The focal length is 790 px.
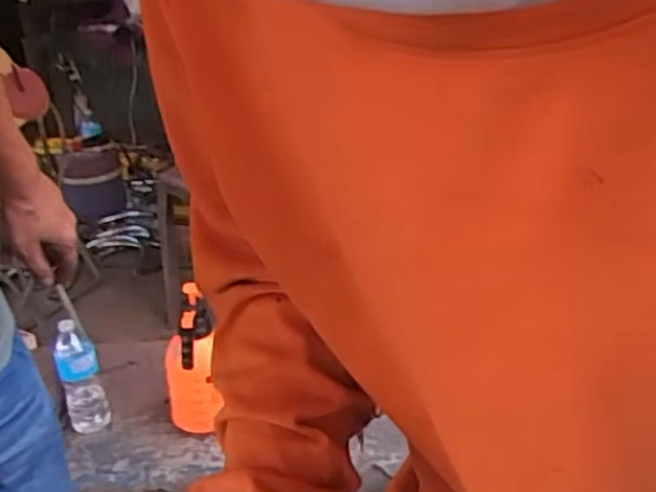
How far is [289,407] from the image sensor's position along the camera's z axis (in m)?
0.400

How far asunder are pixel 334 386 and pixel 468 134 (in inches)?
9.82

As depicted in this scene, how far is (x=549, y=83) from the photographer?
166 millimetres

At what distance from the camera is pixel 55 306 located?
205.0 centimetres

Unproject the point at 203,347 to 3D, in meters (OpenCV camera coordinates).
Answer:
(-0.243, 0.197, 1.558)

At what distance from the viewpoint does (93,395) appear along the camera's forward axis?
172.3 cm

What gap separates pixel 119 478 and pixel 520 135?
5.106 feet

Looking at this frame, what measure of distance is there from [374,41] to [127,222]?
101.73 inches

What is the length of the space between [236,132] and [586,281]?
0.535 feet

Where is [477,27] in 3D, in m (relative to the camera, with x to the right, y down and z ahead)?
(0.032, -0.047, 0.171)

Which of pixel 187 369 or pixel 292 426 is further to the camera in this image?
pixel 187 369

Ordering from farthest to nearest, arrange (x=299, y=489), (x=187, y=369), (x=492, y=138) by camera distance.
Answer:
(x=187, y=369), (x=299, y=489), (x=492, y=138)

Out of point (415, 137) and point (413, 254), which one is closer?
point (415, 137)

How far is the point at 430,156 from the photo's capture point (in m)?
0.198

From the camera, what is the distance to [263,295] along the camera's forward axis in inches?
16.81

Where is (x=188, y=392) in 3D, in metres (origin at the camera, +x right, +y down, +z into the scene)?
(-0.280, 0.294, 1.609)

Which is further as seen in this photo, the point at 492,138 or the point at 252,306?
the point at 252,306

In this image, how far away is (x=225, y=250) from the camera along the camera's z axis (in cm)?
42.8

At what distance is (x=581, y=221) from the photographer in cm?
18.2

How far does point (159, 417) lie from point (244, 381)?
1.369 metres

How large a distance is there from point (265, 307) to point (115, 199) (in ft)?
7.904

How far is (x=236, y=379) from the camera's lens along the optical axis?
42.3cm

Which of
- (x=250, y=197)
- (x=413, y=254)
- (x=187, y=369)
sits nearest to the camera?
(x=413, y=254)
